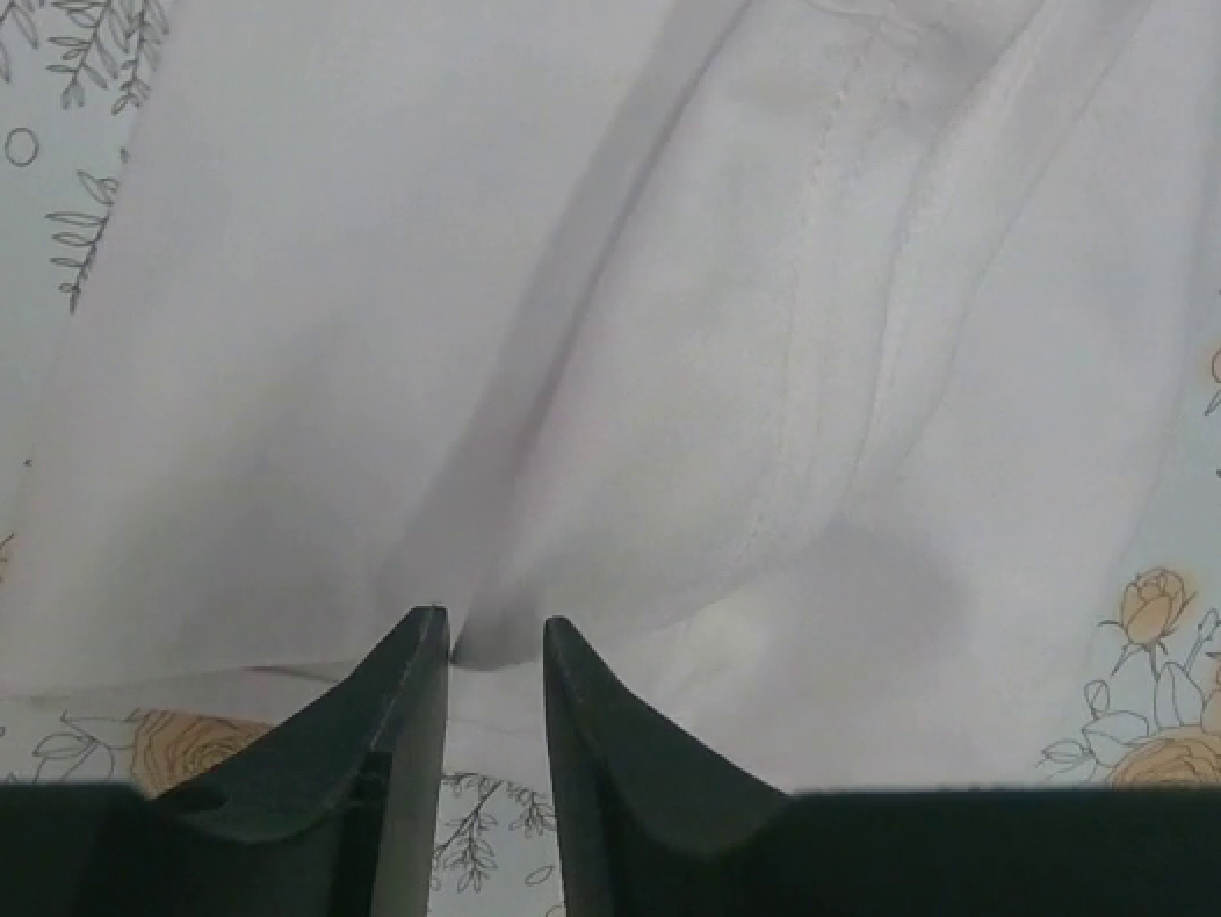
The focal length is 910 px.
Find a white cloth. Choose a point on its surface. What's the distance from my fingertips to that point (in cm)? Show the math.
Where the fingertips would meet: pixel (488, 631), depth ≈ 14.9 cm
White cloth: pixel (692, 305), depth ≈ 14.9 cm
Ahead = object depth − fingertip depth = 14.9 − 14.9 = 0.0 cm
Right of the fingertips ≈ 3.3 cm
Down from the fingertips ≈ -5.3 cm
Straight-line distance = √(ahead² + right² + down²) = √(0.0² + 3.3² + (-5.3)²) = 6.2 cm
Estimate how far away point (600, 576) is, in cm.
16.1
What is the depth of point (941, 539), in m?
0.165
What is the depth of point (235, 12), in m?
0.159
